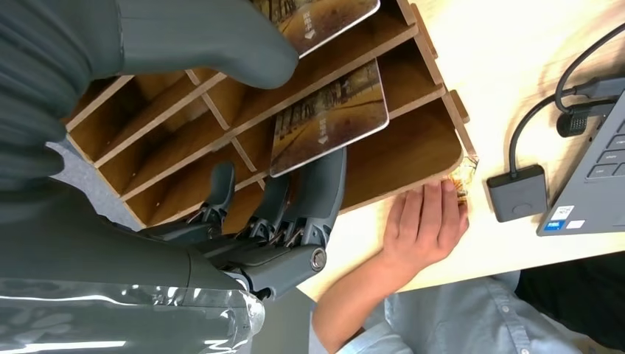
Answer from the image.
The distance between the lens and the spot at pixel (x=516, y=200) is 0.335 m.
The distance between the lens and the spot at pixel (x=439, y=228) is 0.343 m.
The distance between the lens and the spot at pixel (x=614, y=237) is 0.387 m.
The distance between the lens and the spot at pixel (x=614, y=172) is 0.313 m.
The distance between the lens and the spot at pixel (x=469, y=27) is 0.251 m.
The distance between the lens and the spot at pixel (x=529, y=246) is 0.410 m.
